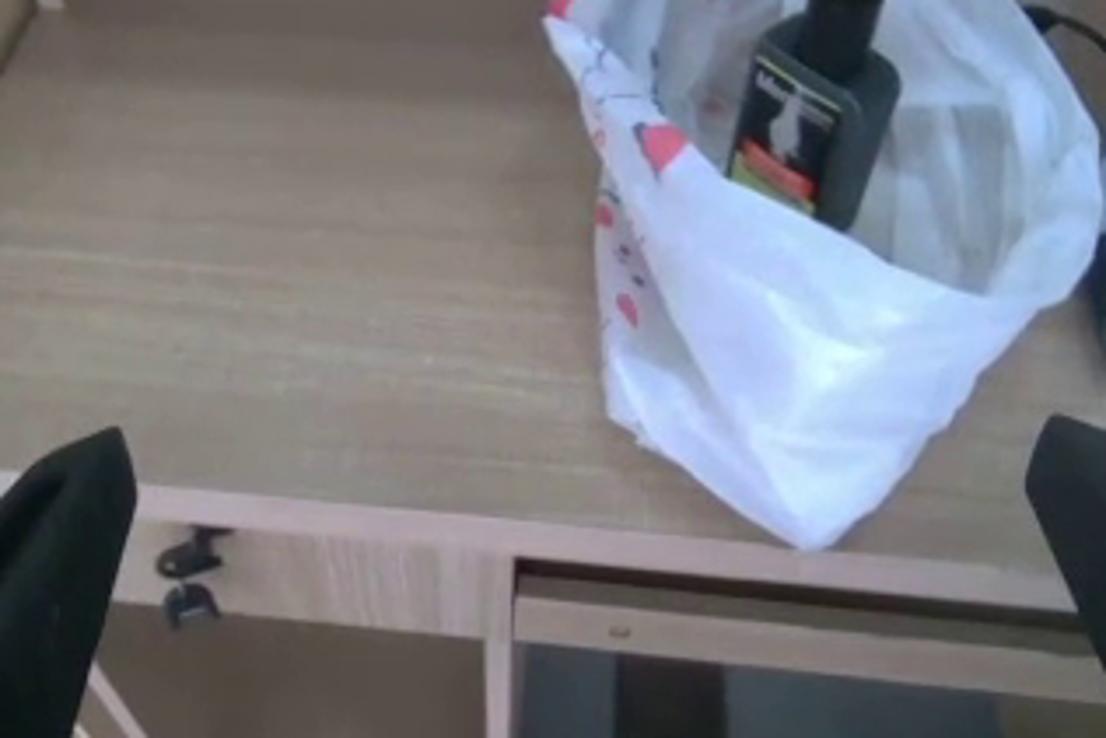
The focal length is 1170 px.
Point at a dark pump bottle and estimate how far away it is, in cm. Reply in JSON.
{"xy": [824, 78], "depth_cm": 50.6}
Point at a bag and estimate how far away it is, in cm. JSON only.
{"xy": [799, 337], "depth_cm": 42.8}
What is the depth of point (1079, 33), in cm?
68.7
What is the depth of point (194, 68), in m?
0.66
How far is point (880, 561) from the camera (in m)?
0.49
